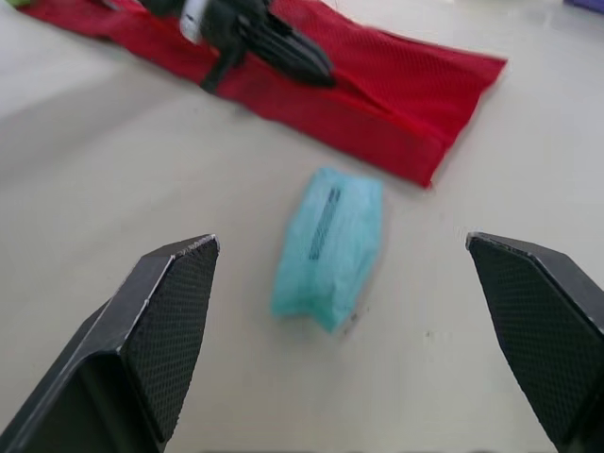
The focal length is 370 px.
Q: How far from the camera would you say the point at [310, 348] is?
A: 181 mm.
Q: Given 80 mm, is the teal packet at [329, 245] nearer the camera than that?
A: No.
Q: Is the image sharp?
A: No, the image looks soft and somewhat blurry.
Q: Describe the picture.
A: A small teal packet lies on a pale surface between two dark gripper fingers, with a red cloth-like item and a black object behind it.
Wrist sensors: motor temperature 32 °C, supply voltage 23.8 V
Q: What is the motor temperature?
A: 32 °C
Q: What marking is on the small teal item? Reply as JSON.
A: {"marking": "dark line of print"}
